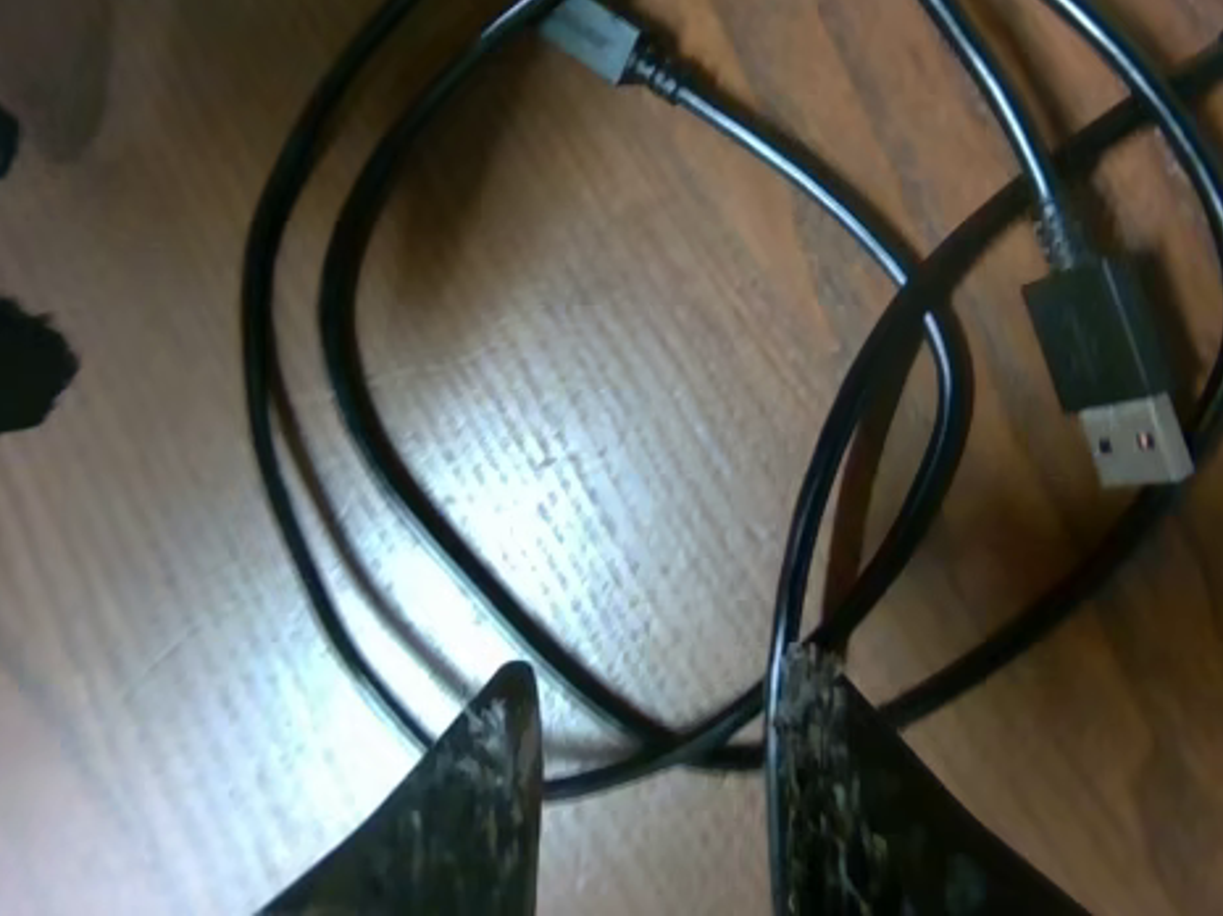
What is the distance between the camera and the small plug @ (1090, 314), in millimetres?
122 mm
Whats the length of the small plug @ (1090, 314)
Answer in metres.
0.033 m
